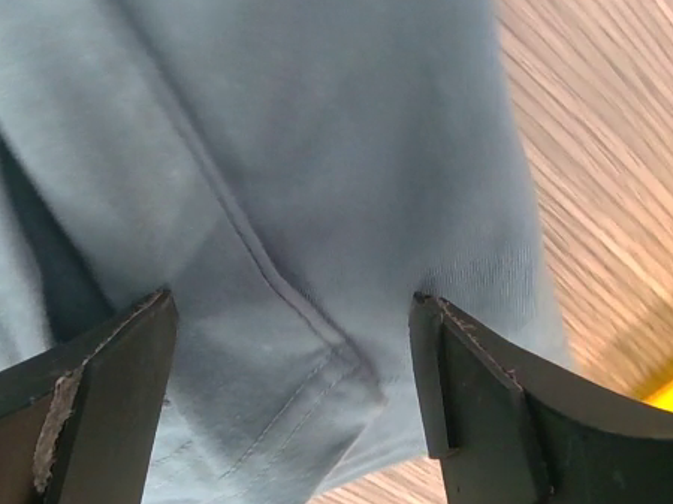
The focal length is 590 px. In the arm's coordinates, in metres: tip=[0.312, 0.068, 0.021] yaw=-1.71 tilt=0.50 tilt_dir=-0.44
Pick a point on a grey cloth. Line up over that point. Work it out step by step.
Grey cloth: at (108, 91)
Spot straight below the gripper: (287, 301)
Error right in the picture ≈ -0.040 m
Error up in the picture ≈ 0.054 m
Picture right, in the arm's axes = (cos(yaw), sin(yaw)) = (cos(-1.71), sin(-1.71)) = (-0.139, -0.990)
Picture up, in the arm's axes = (-sin(yaw), cos(yaw)) = (0.990, -0.139)
Move = error right × picture right + error up × picture up = -0.040 × (-0.139, -0.990) + 0.054 × (0.990, -0.139) = (0.059, 0.032) m
Target = tip + move = (0.312, 0.068) + (0.059, 0.032) = (0.371, 0.100) m
Length of the move = √(0.059² + 0.032²) = 0.067 m
Already lined up (within 0.02 m)? 0.067 ≥ 0.02, so no
